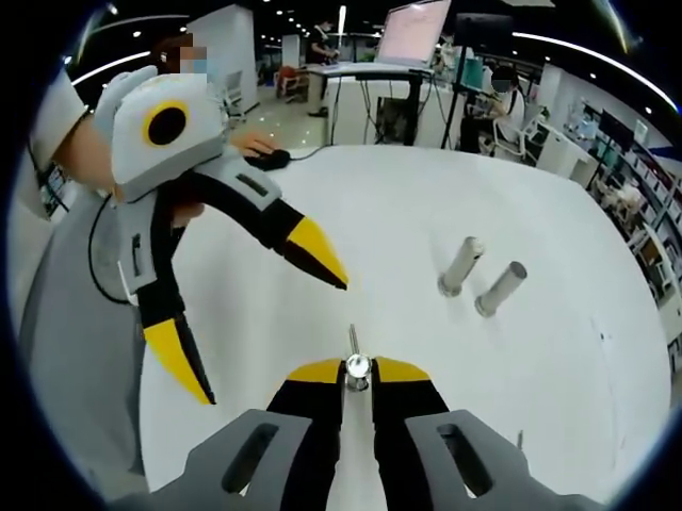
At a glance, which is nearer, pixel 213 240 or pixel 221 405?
pixel 221 405

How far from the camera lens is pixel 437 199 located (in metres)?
0.310

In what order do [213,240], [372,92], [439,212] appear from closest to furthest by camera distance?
[213,240] → [439,212] → [372,92]

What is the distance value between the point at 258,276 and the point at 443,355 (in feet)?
0.628

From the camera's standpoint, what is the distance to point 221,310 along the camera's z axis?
0.189 meters

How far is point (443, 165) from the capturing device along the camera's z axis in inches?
15.24

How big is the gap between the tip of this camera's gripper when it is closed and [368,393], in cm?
4.9

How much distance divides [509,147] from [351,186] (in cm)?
208.2

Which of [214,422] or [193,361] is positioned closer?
[193,361]

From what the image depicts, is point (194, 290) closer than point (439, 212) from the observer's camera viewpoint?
Yes

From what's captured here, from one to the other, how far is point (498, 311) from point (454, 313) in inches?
2.15

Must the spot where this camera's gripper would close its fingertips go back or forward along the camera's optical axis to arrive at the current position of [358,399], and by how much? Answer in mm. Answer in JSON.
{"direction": "forward", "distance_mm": 23}

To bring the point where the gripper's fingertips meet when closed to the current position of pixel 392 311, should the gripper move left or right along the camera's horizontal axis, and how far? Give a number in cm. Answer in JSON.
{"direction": "right", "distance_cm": 3.3}

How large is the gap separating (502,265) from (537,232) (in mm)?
142

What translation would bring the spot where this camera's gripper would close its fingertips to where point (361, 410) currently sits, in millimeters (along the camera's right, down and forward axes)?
(3, 51, 17)

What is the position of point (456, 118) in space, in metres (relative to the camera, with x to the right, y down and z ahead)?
(0.900, -1.219, 1.519)

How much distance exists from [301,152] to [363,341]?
36.8 cm

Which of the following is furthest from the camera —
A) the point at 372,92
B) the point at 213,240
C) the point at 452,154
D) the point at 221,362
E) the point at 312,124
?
the point at 312,124

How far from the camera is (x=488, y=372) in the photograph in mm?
157

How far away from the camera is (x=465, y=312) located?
0.197 metres

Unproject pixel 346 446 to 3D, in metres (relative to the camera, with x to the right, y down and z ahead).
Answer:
(-0.004, 0.136, 0.124)

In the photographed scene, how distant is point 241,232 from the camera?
256 millimetres

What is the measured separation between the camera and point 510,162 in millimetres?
462

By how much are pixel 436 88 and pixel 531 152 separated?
6.889 feet

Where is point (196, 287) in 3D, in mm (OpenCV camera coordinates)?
(-168, 30, 202)

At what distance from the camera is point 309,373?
0.090 m

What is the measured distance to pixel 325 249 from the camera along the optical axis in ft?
0.437
